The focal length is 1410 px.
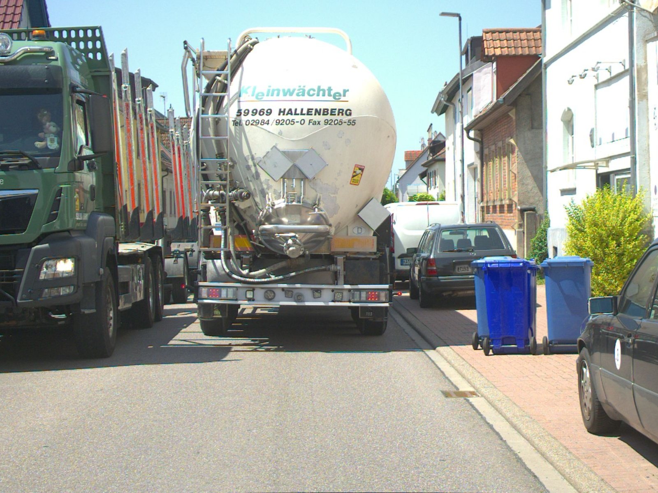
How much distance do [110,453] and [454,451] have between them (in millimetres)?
2251

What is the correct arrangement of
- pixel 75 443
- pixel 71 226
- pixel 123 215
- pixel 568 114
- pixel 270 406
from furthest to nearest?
pixel 568 114 → pixel 123 215 → pixel 71 226 → pixel 270 406 → pixel 75 443

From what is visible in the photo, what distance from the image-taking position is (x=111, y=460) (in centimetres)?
894

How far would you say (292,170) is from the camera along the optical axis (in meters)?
16.1

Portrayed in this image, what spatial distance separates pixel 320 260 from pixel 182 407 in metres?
5.64

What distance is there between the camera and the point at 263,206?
53.7 ft

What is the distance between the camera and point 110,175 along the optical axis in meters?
15.7

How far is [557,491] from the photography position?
26.2 feet

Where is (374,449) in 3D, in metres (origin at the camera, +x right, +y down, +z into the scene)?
(0.30, 1.36, 9.47)

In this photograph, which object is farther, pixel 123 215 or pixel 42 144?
pixel 123 215

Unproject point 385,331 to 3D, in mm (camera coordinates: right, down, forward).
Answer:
(744, 1110, 18472)

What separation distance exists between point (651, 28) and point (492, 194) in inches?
991

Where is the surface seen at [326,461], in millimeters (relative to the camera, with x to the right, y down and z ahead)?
(-18, 1350, 8890)

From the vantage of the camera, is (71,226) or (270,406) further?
(71,226)

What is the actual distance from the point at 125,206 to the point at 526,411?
7.99 meters

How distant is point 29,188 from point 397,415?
5811 millimetres

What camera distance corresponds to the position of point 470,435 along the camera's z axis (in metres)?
9.93

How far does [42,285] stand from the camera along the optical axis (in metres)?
15.2

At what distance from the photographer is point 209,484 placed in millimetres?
8170

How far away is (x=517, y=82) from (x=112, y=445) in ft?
108

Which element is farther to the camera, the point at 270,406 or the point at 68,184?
the point at 68,184

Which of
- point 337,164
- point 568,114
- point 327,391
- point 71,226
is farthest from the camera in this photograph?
point 568,114

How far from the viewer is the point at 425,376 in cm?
1394
